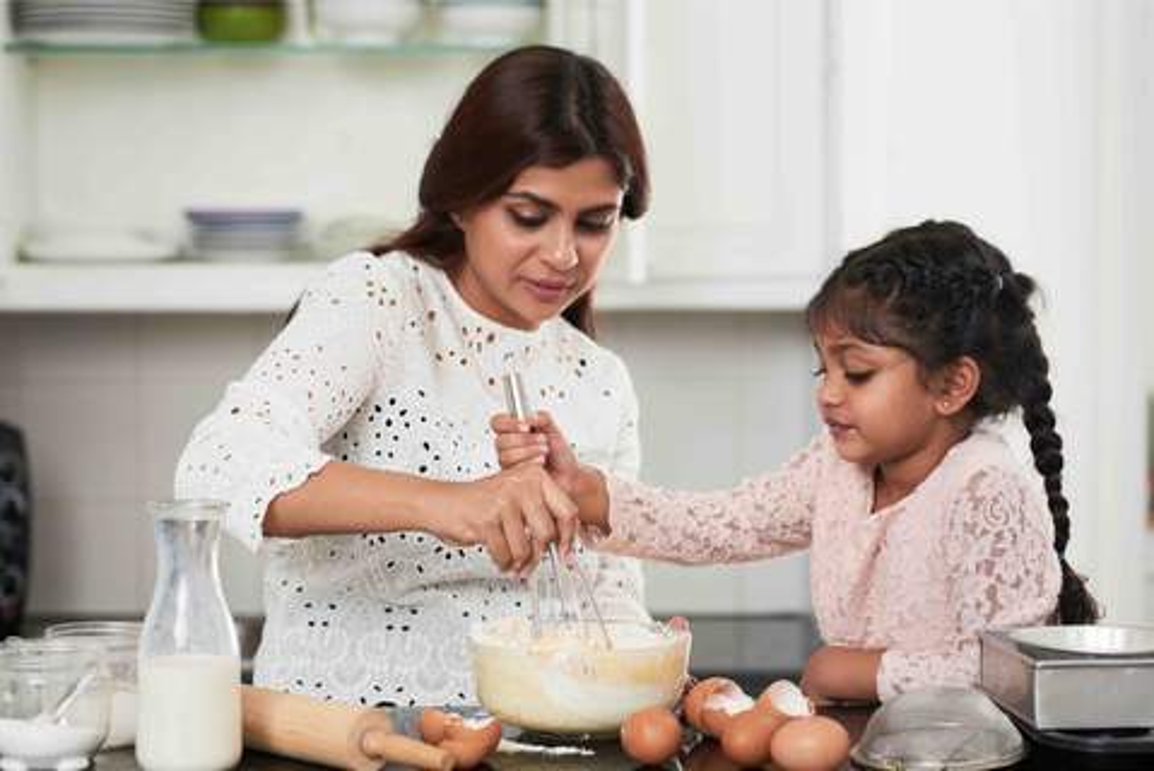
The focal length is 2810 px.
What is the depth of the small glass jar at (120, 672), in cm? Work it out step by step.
Opposite edges: (106, 619), (106, 749)
Real size: about 10.4 cm
Apparent size = 749 - 619 = 130 px
Depth = focal length * real size / apparent size = 2810 * 10.4 / 130 = 224.8 cm
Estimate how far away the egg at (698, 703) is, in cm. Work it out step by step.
Opposite edges: (727, 677), (688, 724)
Real size: about 5.0 cm
Apparent size = sqrt((727 - 688)^2 + (724 - 677)^2) = 61 px
Depth = focal length * real size / apparent size = 2810 * 5.0 / 61 = 230.3 cm
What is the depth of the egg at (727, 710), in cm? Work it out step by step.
Opposite edges: (702, 727), (742, 690)
Real size: about 4.4 cm
Apparent size = sqrt((742 - 702)^2 + (727 - 690)^2) = 54 px
Depth = focal length * real size / apparent size = 2810 * 4.4 / 54 = 229.0 cm
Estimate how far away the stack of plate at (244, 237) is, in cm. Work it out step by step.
Opposite edges: (189, 233), (304, 233)
Real size: about 16.2 cm
Apparent size = 304 - 189 = 115 px
Depth = focal length * real size / apparent size = 2810 * 16.2 / 115 = 395.8 cm
